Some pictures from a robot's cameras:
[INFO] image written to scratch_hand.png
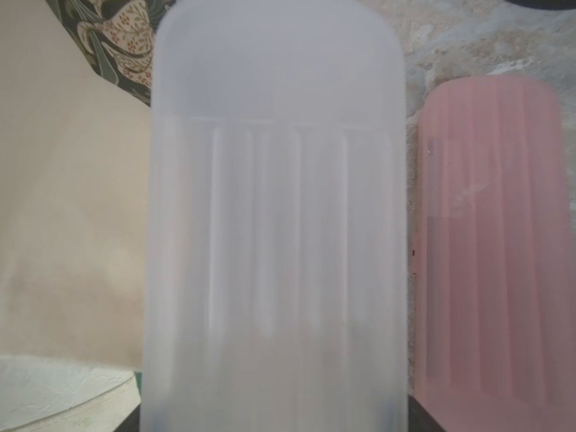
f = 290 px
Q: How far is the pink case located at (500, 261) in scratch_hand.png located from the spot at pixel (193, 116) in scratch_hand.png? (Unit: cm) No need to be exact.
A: Approximately 18 centimetres.
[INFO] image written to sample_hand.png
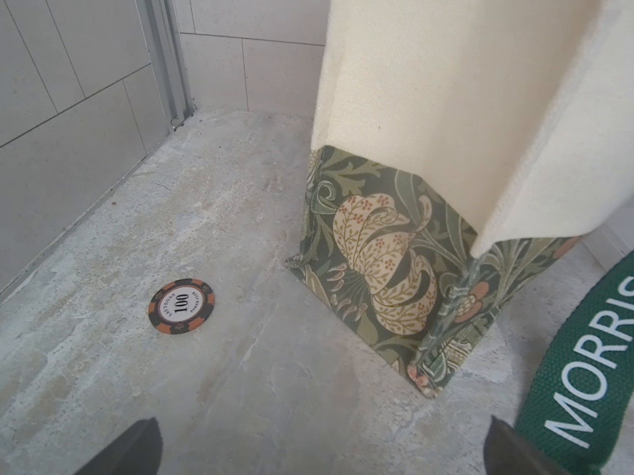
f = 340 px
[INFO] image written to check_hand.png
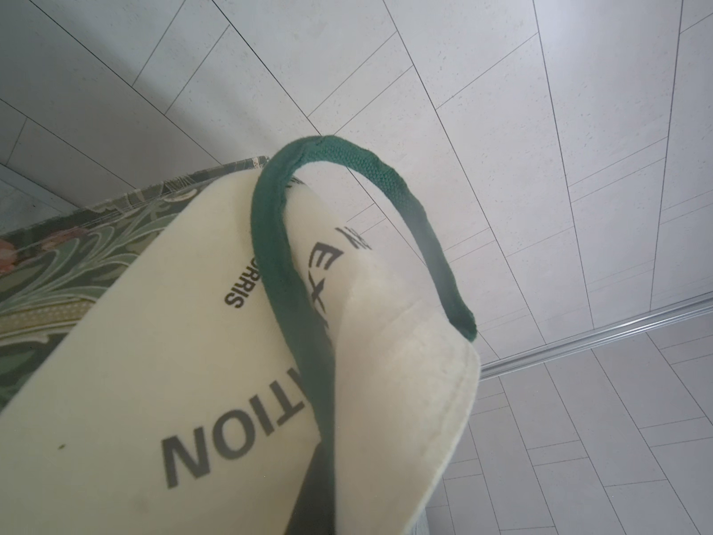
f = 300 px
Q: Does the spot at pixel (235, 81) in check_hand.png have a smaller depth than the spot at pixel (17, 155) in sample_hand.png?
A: Nope.
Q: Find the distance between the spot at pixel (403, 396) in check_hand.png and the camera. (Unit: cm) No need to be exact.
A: Approximately 7 centimetres.
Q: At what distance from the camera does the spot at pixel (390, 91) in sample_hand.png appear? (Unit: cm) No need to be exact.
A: Approximately 15 centimetres.
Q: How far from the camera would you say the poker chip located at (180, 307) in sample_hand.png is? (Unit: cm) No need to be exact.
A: Approximately 21 centimetres.
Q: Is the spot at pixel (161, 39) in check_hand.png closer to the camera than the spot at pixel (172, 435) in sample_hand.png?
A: Nope.
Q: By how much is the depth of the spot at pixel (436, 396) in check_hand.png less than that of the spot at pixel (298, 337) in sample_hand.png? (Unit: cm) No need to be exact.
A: 13 centimetres.
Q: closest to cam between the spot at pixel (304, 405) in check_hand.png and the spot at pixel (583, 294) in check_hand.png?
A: The spot at pixel (304, 405) in check_hand.png.
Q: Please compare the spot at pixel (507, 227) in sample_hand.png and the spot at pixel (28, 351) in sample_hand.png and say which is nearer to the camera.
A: The spot at pixel (507, 227) in sample_hand.png.
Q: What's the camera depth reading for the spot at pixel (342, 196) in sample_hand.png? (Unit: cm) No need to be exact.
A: Approximately 19 centimetres.
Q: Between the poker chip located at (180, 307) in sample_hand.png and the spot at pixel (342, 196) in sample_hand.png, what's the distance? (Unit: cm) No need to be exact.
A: Approximately 12 centimetres.
